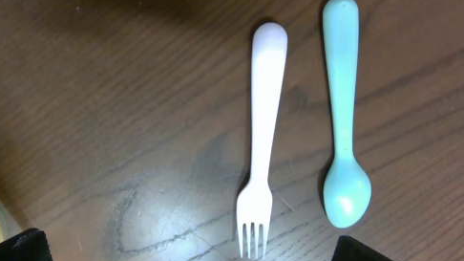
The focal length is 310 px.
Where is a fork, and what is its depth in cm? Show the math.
Location: (253, 204)
Endpoints: (249, 257), (272, 23)
Apparent size = sqrt((272 - 249)**2 + (257 - 23)**2) = 235 px
True size ~ 16.5 cm
Depth = focal length * true size / apparent size = 310 * 16.5 / 235 = 21.8 cm
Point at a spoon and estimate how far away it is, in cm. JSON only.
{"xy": [347, 189], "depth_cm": 21.2}
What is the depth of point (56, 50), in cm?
20.0
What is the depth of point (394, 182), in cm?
22.1
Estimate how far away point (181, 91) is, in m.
0.206
